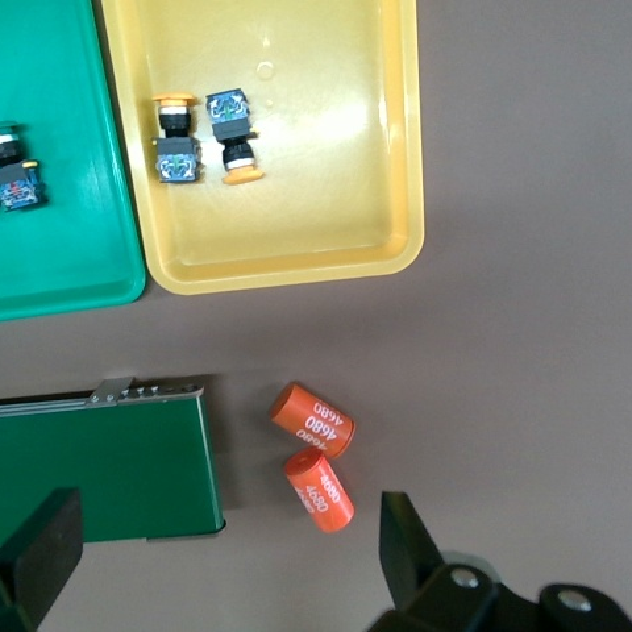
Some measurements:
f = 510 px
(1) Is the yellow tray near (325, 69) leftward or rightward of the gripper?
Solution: right
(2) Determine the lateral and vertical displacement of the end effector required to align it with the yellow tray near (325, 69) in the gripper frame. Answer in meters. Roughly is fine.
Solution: right: 0.07 meters, up: 0.25 meters
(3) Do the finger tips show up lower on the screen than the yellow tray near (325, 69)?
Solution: yes
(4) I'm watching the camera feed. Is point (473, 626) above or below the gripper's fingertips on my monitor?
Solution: below
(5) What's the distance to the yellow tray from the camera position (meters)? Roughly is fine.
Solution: 0.47 meters
